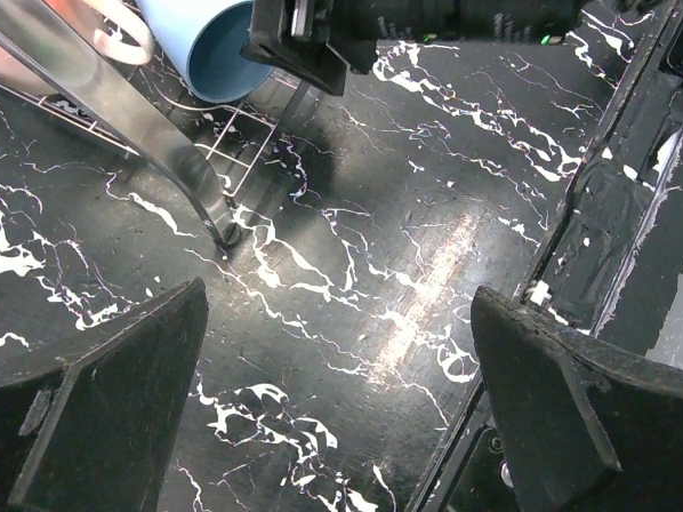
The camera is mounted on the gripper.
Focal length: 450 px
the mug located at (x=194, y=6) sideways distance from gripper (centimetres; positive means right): -9
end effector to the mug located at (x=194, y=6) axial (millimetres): 194
